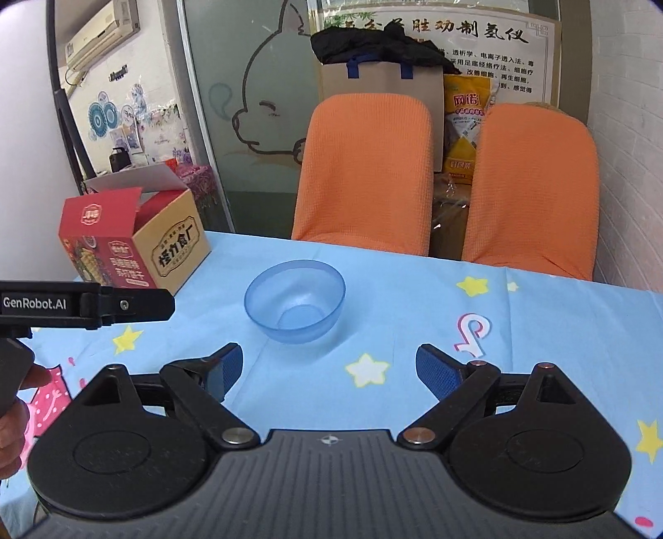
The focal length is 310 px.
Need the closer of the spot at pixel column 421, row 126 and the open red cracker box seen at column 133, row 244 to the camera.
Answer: The open red cracker box seen at column 133, row 244 is closer to the camera.
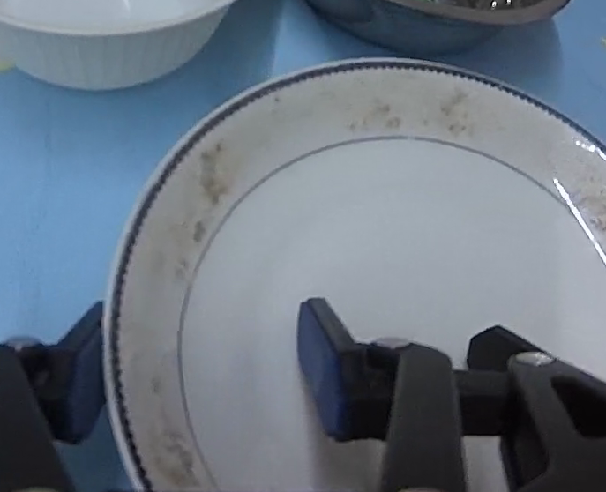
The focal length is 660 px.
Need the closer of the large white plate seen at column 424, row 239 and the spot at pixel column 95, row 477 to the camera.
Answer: The spot at pixel column 95, row 477 is closer to the camera.
